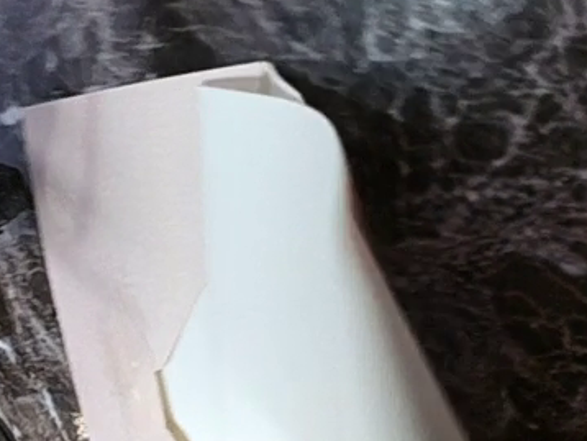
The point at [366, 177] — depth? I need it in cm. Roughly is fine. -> About 9 cm from the camera.
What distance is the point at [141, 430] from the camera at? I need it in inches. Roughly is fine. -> 6 in.
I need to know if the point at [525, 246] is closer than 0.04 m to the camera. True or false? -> false
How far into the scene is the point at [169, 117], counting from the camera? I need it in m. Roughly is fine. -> 0.11 m, roughly.
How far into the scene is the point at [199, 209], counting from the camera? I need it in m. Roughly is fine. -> It's roughly 0.11 m from the lens.
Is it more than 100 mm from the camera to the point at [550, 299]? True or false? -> false
